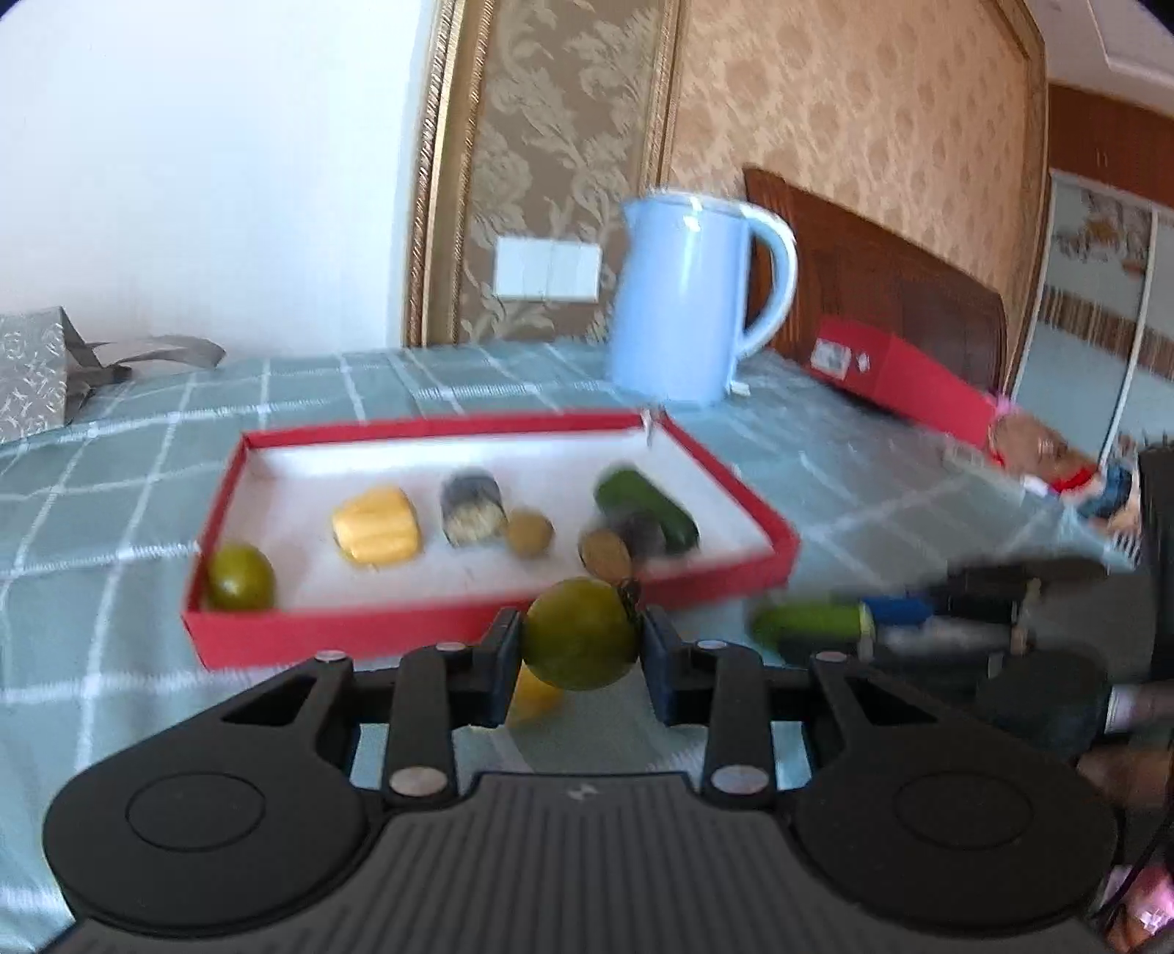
1 centimetre of clearance, enough for the small brown fruit?
no
Could you check which is nearer to the camera, the green tomato or the small brown fruit? Answer in a sentence.
It looks like the green tomato is nearer.
Can you measure the green tomato @ x=580, y=632 to the cucumber @ x=646, y=507, in cm? Tell me briefly.
Estimated: 18.7 centimetres.
